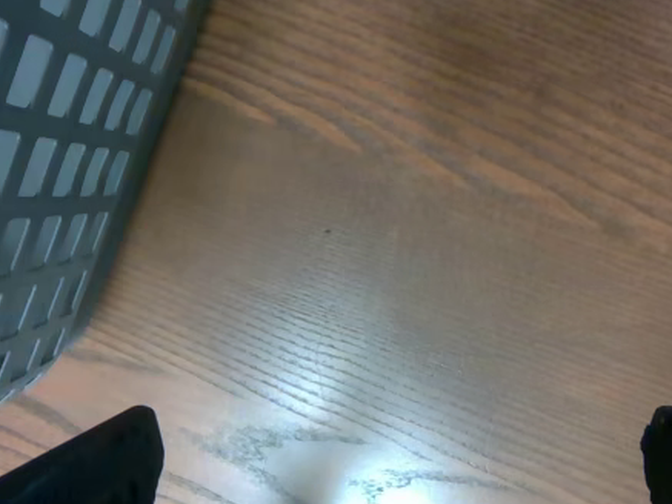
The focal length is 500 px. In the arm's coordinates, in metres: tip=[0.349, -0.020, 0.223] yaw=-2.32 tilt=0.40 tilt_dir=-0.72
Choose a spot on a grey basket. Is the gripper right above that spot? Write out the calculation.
Grey basket: at (43, 65)
Spot straight below the gripper: (400, 291)
Error right in the image ≈ -0.132 m
Error up in the image ≈ 0.100 m
Image right, in the arm's axes = (cos(yaw), sin(yaw)) = (cos(-2.32), sin(-2.32)) = (-0.681, -0.732)
Image up, in the arm's axes = (-sin(yaw), cos(yaw)) = (0.732, -0.681)
Move = error right * image right + error up * image up = -0.132 * (-0.681, -0.732) + 0.100 * (0.732, -0.681) = (0.163, 0.029) m
New position = tip + move = (0.349, -0.020) + (0.163, 0.029) = (0.512, 0.009) m
Length of the move = sqrt(0.163^2 + 0.029^2) = 0.166 m
Lined up (within 0.02 m)? 0.166 >= 0.02, so no
